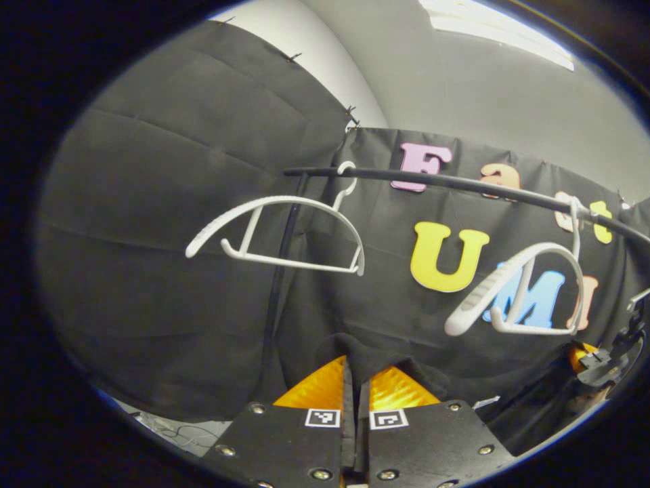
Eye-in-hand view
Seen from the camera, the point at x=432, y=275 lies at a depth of 82.7 centimeters.
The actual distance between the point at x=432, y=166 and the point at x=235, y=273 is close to 114.2 centimeters.
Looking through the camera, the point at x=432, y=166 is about 99.8 centimeters away.
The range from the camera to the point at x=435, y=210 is 91.1 centimeters.
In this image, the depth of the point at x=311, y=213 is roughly 114.5 centimeters.
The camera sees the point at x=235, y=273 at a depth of 83.3 centimeters.
